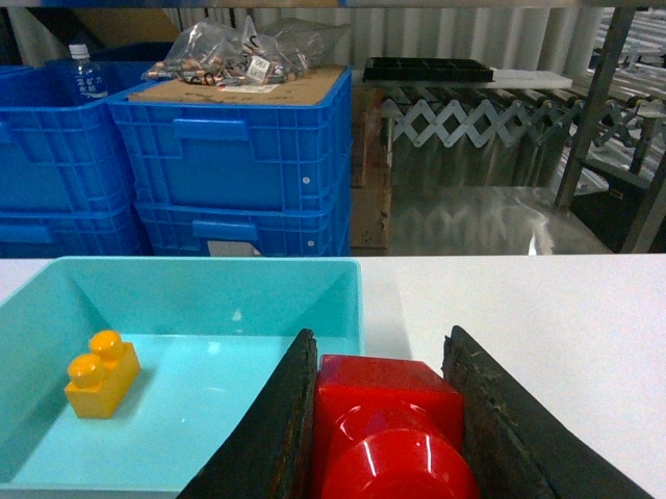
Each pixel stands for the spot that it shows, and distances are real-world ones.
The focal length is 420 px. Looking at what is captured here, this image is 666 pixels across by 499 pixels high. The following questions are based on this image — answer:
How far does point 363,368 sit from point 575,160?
4.623ft

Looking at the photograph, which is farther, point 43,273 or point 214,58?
point 214,58

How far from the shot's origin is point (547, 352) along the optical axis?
18.47 inches

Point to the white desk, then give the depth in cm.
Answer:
[520,312], 52.5 cm

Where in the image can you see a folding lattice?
[468,114]

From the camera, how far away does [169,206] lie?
660 millimetres

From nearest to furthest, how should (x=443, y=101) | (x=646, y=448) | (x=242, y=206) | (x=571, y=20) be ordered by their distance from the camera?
(x=646, y=448), (x=242, y=206), (x=443, y=101), (x=571, y=20)

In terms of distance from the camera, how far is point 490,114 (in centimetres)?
144.6

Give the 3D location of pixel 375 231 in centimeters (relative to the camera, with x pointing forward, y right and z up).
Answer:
(111.7, 9.6, 7.6)

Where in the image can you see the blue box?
[349,301]

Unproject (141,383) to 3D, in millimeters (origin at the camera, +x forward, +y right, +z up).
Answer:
(412, -195, -122)

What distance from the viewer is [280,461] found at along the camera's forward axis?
0.215 feet

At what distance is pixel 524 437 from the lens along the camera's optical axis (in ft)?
0.220

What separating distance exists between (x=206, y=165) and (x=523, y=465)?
623mm

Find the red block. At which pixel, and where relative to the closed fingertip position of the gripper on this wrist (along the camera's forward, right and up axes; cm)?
(387, 426), offset (-2.8, 0.0, -0.7)

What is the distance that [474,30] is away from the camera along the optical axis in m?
1.856

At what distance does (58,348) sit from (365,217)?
2.597 ft

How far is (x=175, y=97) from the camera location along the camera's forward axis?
657 millimetres

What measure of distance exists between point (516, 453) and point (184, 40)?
2.847 feet

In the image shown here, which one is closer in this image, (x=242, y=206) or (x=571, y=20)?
(x=242, y=206)

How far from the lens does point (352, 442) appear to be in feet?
0.240
